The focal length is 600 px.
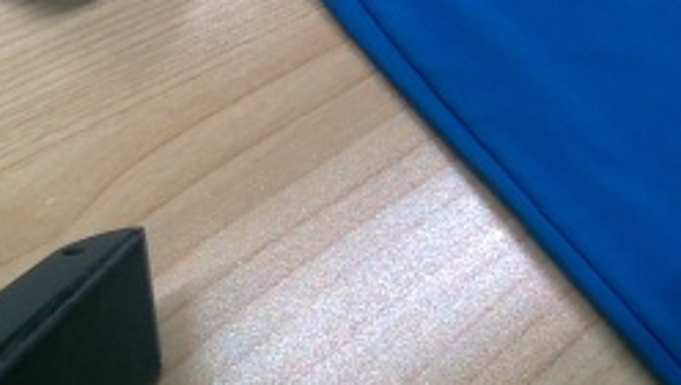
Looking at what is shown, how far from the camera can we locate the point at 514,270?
102 millimetres

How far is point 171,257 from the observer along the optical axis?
10.9cm

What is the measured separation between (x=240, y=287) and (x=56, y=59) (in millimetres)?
68

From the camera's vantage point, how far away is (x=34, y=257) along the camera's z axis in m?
0.111

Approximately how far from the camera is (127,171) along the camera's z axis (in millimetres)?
118

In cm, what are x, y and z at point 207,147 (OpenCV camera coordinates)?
(-2.6, -0.9, 11.9)

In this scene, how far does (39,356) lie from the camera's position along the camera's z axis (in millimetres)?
63

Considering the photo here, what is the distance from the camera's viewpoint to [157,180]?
0.382 feet

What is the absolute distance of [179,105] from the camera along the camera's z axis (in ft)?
0.409

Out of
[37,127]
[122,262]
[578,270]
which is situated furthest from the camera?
[37,127]

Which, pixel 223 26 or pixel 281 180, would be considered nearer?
pixel 281 180

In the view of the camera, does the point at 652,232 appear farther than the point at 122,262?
Yes

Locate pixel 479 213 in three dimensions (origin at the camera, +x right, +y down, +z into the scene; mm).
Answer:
(26, 4, 108)

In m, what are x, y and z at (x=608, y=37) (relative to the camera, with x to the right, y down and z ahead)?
(0.058, -0.033, 0.124)

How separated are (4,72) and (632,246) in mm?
131

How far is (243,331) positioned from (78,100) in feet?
0.203

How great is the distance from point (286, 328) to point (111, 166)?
4.8 cm

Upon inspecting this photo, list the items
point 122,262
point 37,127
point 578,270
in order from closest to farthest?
point 122,262
point 578,270
point 37,127

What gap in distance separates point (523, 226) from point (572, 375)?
27 mm

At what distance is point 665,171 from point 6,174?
12.6cm

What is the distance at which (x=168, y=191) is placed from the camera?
0.115 meters

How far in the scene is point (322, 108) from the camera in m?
0.122

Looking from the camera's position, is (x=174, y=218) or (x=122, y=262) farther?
(x=174, y=218)
